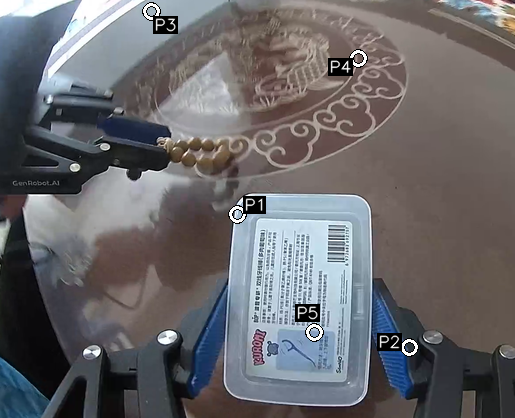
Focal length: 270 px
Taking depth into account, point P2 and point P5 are 4 cm apart.
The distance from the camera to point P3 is 34 cm.
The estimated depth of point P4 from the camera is 25 cm.
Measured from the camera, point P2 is 7 cm away.
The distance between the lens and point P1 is 12 cm.
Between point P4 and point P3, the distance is 35 cm.
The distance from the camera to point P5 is 10 cm.
